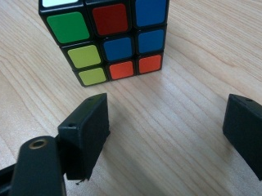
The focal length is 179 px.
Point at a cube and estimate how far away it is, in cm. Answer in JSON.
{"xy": [107, 38], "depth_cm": 9.0}
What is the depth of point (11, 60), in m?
0.130
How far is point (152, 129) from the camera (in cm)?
10.4
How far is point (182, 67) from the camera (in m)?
0.126
